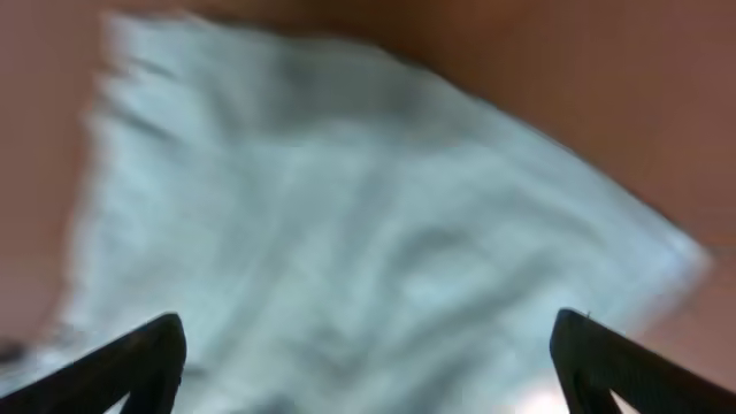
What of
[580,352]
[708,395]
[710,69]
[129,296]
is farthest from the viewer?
[129,296]

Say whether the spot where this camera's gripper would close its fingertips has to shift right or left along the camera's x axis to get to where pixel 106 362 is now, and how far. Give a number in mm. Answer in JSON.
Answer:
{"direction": "left", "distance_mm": 48}

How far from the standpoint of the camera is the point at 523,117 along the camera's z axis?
190 mm

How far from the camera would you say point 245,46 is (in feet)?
0.715

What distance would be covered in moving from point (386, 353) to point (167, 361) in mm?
148

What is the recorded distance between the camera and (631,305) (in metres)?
0.186

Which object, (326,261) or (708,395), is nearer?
(708,395)

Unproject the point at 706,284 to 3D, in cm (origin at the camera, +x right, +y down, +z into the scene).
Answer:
(16.6, 3.8, 17.9)

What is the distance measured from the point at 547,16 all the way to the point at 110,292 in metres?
0.311

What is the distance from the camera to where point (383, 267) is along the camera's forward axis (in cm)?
21.1

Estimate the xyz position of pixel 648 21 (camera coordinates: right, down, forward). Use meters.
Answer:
(0.134, -0.087, 0.175)

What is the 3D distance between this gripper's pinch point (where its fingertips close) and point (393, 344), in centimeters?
12.8

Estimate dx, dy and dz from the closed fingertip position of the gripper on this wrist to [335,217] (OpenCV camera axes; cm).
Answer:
(-1.7, -2.8, 11.9)

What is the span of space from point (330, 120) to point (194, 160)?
0.090m

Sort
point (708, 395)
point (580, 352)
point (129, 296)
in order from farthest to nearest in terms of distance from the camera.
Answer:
1. point (129, 296)
2. point (580, 352)
3. point (708, 395)

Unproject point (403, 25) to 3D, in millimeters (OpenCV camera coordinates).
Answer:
(21, -96, 199)

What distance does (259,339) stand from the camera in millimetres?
230

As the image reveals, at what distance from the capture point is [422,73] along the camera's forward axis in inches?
7.81

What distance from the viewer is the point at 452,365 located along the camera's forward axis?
20.7 cm

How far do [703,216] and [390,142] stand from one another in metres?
0.156

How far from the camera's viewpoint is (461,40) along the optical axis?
0.633 ft

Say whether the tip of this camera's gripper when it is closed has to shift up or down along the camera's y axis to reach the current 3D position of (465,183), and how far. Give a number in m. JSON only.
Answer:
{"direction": "up", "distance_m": 0.047}

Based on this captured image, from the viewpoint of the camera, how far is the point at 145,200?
239mm

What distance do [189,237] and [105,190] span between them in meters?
0.069

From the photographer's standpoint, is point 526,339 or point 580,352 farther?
point 526,339

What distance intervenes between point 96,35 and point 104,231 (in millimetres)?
128

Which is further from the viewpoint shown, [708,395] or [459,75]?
[459,75]
